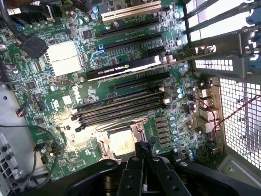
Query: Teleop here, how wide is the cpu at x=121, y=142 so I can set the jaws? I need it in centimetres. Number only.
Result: 4.6
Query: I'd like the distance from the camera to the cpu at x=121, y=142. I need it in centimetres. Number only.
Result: 27.3
